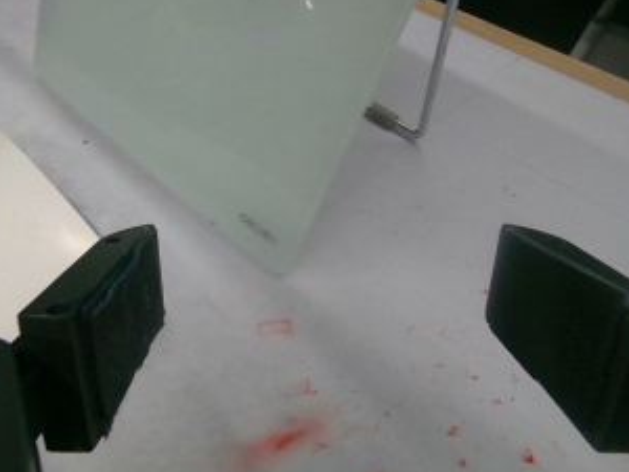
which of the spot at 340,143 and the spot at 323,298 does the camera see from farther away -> The spot at 323,298.
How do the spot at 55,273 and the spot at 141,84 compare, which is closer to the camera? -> The spot at 55,273.
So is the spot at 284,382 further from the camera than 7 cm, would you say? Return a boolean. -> True
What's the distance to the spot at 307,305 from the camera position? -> 19.5 cm.
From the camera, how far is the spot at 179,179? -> 22.2 cm.
